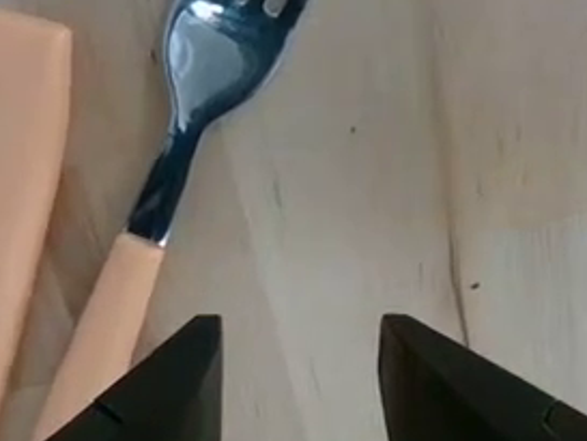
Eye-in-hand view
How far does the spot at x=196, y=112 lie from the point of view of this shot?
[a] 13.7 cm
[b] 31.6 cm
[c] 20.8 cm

a

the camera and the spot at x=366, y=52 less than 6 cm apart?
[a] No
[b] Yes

a

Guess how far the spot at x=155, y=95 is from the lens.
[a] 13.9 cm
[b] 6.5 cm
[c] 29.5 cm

a

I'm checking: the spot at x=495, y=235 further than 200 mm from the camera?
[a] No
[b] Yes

a

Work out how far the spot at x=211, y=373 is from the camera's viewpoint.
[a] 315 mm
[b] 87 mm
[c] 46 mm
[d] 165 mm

b

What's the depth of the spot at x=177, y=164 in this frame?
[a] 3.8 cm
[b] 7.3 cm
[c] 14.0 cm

c

